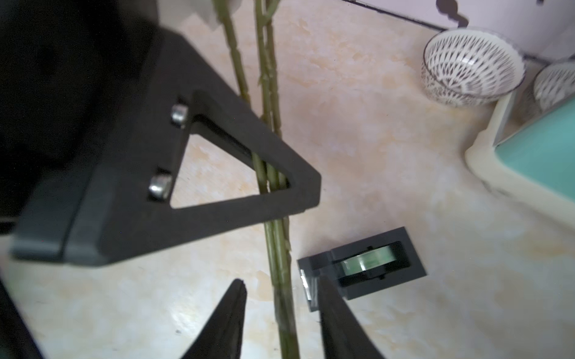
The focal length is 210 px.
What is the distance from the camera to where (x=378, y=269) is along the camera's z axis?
198 mm

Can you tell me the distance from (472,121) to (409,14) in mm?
254

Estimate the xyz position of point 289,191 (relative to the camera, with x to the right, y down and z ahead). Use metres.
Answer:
(0.000, 0.004, 0.084)

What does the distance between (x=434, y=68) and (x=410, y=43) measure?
0.082 meters

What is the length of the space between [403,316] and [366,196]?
0.426 feet

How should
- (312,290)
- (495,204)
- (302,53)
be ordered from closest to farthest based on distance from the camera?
(312,290) → (495,204) → (302,53)

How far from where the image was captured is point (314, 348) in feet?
0.748

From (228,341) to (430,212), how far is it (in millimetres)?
282

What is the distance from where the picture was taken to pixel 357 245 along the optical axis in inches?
8.15

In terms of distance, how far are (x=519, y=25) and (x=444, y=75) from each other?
0.571ft

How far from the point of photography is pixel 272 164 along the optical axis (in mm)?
85

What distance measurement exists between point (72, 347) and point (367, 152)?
43.7 centimetres

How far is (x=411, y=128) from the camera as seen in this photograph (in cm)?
31.1

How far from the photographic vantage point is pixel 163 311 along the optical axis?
24.8 centimetres

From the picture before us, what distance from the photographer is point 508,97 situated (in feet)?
0.895

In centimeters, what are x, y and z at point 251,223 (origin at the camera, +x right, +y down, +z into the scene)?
(-1.2, 1.4, 7.1)

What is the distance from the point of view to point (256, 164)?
0.312ft

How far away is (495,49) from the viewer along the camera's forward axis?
287mm

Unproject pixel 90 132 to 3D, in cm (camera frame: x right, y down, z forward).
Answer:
(-4.5, -1.0, 4.6)

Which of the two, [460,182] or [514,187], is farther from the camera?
[460,182]

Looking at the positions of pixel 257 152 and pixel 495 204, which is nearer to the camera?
pixel 257 152

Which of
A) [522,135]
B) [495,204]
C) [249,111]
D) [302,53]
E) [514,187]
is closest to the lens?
[249,111]
